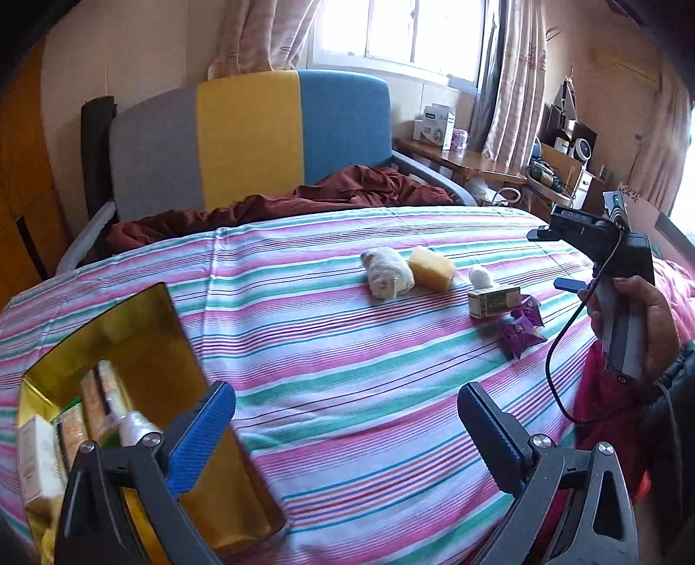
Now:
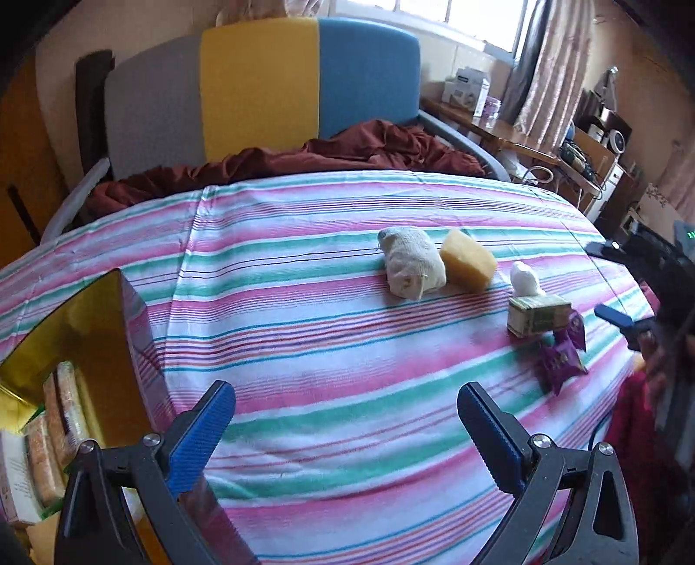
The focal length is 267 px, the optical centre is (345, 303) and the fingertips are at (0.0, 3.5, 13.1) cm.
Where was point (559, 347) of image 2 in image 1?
[515, 321]
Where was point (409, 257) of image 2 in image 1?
[384, 267]
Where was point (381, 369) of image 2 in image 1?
[370, 346]
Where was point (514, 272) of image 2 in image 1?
[471, 272]
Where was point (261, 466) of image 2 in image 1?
[285, 418]
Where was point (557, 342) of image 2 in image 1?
[514, 319]
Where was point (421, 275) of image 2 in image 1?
[393, 279]
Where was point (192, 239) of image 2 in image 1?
[214, 267]
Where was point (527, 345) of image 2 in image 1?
[487, 325]
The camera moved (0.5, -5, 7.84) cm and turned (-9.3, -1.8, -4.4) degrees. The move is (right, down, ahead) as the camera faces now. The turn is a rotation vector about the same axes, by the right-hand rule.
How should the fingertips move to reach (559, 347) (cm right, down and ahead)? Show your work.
Same point in image 1: (515, 321)
Lens distortion: too large to triangulate
Depth by eye ≈ 19.7 cm
Right of the camera ≈ 21.0 cm
Down from the camera ≈ 4.3 cm
From the fingertips = (right, down, depth) - fingertips = (21.0, 4.3, 19.7) - (0.0, 3.5, 13.1) = (21.0, 0.8, 6.6) cm
If I closed now, would that point be between the fingertips? no
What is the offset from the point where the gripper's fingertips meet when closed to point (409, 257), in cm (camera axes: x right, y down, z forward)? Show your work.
Same point in image 1: (384, 267)
Lens distortion: small
Corrected for the turn = (384, 267) rotated by (9.3, 1.8, 4.4) degrees = (399, 225)
Shift in y = 225 - 257 = -32 px
Pixels from centre = 225 - 303 = -78 px
Depth = (focal length · move down - pixels from centre · move ahead) / shift = (267 · (-5) - (-78) · 7.84) / (-32) = (-1335 - (-611.52)) / (-32) = -723.48 / (-32) = 22.6 cm
Right of the camera ≈ 5.7 cm
Down from the camera ≈ -4.0 cm
From the fingertips = (right, down, depth) - fingertips = (5.7, -4.0, 22.6) - (0.0, 3.5, 13.1) = (5.7, -7.5, 9.5) cm
If I closed now, would that point be between the fingertips? no
